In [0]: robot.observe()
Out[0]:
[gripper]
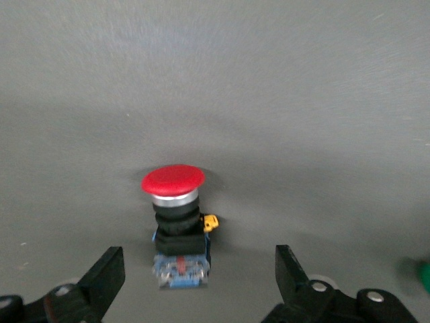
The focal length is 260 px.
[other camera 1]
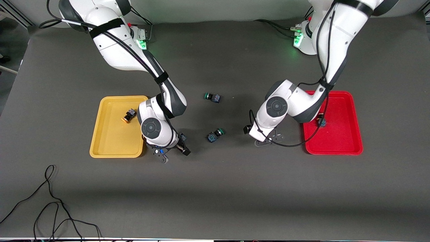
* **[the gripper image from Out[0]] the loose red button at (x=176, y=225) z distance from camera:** 15.8 cm
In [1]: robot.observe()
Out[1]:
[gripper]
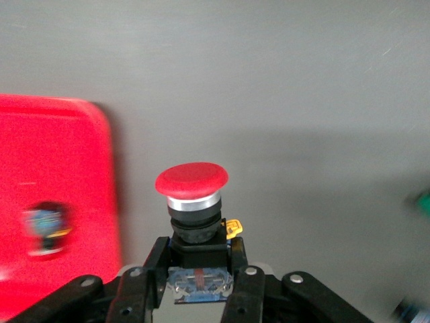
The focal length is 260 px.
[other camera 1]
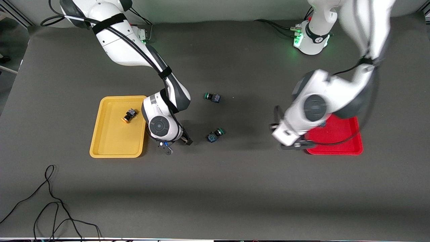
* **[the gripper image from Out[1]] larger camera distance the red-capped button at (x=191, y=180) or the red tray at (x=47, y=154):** the red tray
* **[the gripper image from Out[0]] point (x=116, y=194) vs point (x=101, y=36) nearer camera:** point (x=101, y=36)
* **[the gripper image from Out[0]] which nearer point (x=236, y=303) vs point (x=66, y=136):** point (x=66, y=136)
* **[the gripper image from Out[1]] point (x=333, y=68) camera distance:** 29.4 cm
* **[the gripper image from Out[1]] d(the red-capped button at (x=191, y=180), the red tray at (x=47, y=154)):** 29.0 cm
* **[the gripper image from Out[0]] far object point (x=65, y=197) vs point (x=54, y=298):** point (x=65, y=197)
